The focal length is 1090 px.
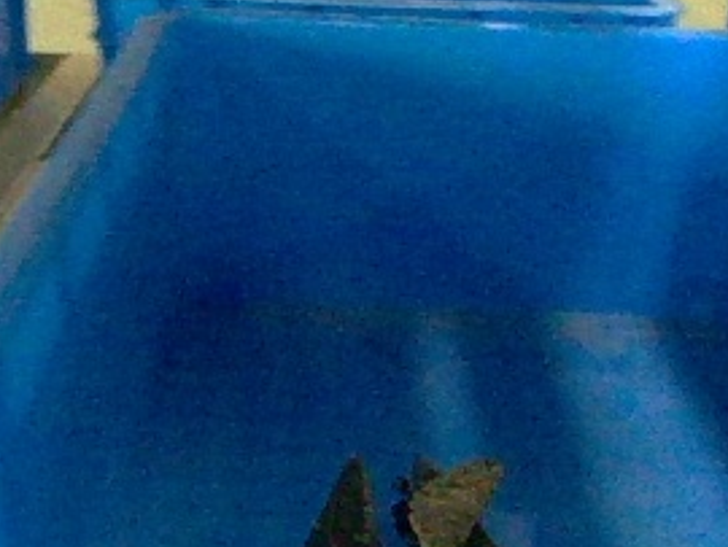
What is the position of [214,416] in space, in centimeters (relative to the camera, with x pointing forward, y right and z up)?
(49.4, -6.8, -6.5)

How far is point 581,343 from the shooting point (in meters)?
0.569

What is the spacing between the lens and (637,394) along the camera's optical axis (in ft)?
1.747

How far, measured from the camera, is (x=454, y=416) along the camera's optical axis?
509mm

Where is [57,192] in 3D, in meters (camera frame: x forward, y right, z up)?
(0.309, -0.088, 0.023)

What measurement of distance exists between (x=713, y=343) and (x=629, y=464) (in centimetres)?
11.9

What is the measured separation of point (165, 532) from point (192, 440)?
0.207 feet

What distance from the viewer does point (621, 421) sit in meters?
0.514

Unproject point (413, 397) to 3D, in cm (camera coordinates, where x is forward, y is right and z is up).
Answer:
(52.0, 2.3, -5.9)

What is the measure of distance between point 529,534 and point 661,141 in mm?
222

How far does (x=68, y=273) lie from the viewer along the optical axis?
11.81 inches

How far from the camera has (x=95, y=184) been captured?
1.091ft

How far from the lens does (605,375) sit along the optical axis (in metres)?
0.545

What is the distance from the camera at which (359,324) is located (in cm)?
57.2

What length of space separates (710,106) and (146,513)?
0.334 meters

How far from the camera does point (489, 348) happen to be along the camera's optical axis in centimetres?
55.9
